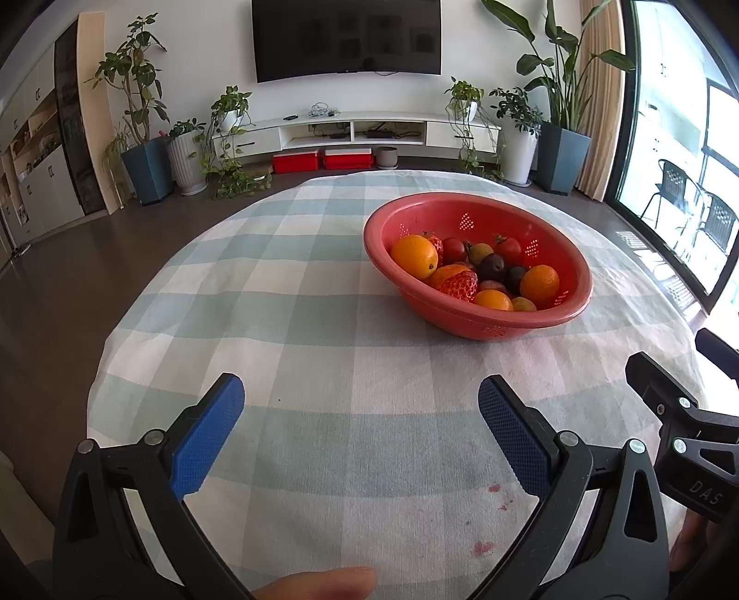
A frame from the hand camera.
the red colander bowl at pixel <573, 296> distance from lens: 17 centimeters
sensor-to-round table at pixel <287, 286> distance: 28 centimeters
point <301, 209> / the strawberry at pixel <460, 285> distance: 29 centimeters
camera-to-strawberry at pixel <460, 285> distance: 20 centimeters
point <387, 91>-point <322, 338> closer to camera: point <322, 338>
